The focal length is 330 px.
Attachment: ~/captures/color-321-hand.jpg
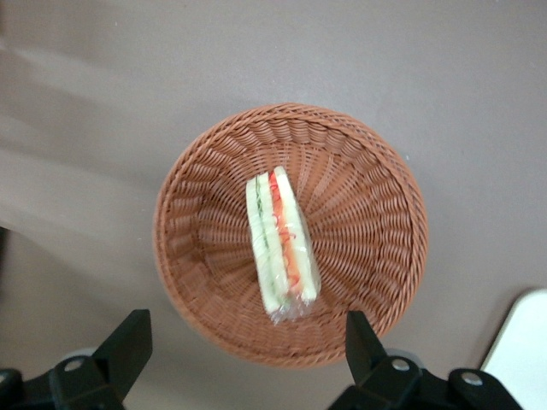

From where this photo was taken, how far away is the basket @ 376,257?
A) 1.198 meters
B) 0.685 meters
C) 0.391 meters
C
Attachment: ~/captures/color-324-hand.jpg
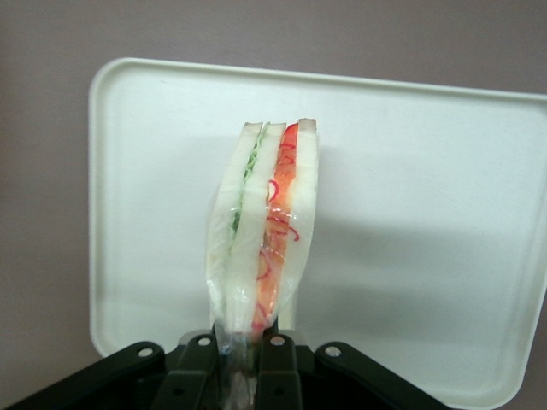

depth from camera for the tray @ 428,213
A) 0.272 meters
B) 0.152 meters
A
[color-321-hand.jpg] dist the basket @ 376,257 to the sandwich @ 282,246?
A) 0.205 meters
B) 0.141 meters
B
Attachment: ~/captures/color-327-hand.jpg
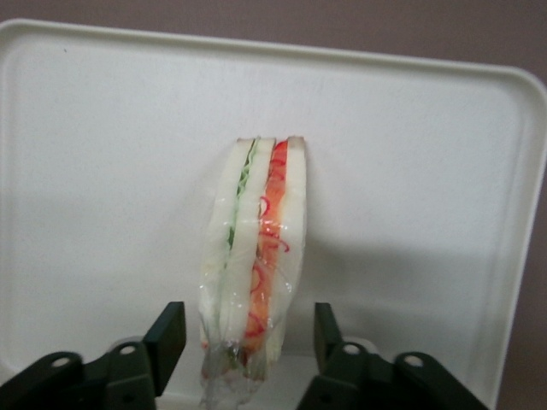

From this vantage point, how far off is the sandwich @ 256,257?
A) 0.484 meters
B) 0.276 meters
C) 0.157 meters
C
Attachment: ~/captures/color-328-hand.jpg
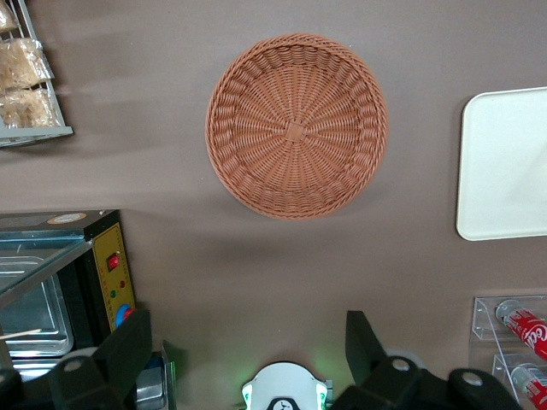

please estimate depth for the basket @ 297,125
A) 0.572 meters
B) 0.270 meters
A
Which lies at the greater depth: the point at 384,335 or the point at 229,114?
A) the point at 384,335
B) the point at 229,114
A
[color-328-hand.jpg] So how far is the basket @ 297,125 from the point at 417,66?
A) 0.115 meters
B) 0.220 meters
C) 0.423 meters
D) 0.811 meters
B
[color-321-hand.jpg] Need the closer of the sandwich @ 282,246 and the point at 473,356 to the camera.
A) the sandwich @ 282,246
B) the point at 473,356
A
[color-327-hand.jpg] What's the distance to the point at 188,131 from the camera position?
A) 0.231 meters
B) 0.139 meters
A
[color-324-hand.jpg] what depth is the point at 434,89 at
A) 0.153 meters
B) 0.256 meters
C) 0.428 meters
B
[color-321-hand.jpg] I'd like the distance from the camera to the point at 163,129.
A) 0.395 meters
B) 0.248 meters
A
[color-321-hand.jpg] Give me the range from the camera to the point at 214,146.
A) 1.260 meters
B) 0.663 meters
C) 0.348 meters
C
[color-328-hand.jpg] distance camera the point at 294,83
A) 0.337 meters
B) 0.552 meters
B
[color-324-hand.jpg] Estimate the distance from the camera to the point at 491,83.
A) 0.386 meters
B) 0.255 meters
B
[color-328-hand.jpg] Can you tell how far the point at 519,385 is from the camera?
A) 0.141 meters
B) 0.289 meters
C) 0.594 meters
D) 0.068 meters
C
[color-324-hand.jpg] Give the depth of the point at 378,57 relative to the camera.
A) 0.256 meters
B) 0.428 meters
A
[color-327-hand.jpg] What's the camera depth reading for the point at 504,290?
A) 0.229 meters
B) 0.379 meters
A
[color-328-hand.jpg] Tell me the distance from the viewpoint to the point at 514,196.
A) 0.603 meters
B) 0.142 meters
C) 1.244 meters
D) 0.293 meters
A
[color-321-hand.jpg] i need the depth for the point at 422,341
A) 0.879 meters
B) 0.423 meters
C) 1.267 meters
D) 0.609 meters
B
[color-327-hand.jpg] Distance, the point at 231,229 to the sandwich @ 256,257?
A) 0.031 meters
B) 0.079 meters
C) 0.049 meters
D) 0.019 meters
D
